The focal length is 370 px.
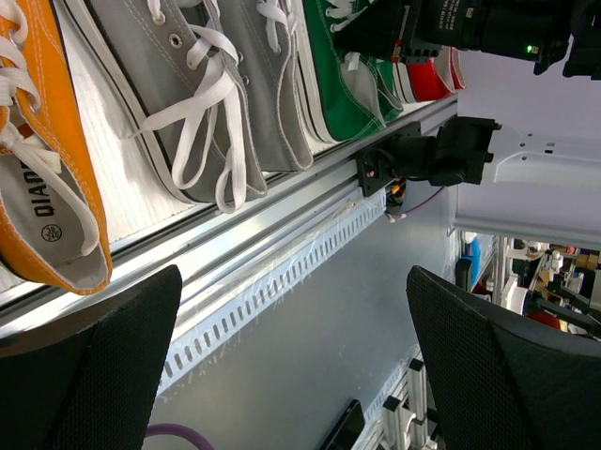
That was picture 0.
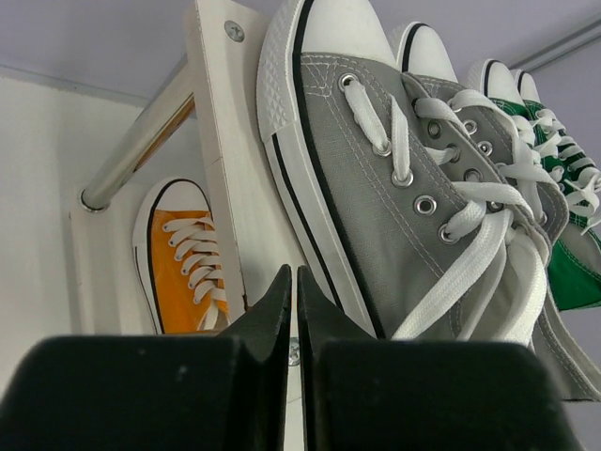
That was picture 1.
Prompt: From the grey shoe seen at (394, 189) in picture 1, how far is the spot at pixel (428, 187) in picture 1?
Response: Around 0.015 m.

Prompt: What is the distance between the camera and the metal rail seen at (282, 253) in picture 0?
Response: Around 0.422 m.

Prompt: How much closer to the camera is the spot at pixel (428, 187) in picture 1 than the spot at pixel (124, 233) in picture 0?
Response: 0.120 m.

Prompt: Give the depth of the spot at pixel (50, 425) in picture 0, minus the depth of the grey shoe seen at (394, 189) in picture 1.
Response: -0.094 m.

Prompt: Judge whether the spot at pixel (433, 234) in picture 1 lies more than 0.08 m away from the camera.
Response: Yep.

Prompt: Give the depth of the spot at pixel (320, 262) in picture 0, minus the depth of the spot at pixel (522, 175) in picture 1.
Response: 0.293 m.

